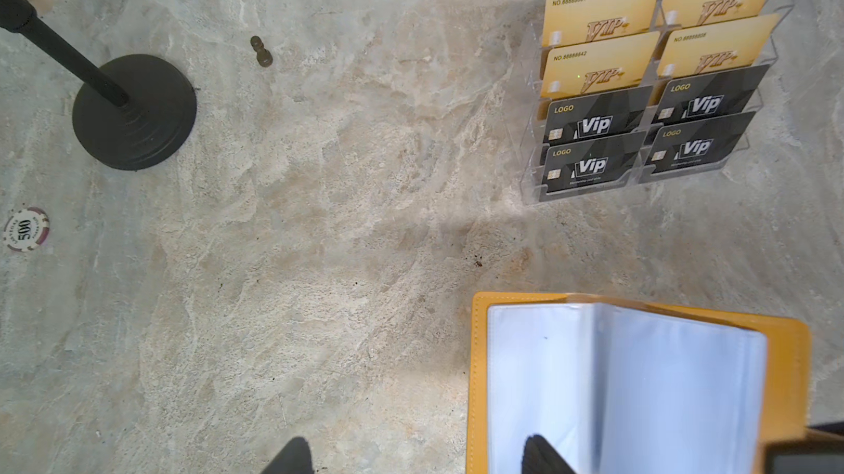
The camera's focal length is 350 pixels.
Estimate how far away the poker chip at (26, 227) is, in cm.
31.7
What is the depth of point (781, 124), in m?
0.341
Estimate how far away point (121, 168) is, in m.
0.329
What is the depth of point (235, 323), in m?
0.305
